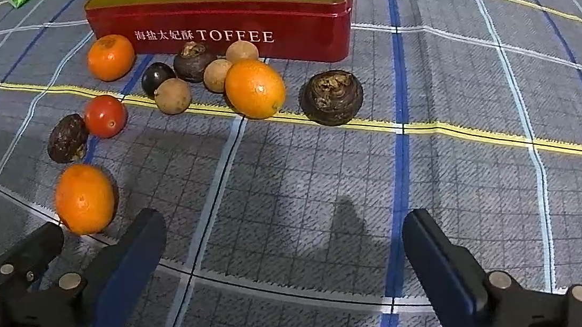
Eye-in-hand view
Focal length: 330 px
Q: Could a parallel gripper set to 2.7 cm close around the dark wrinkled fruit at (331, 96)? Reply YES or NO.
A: NO
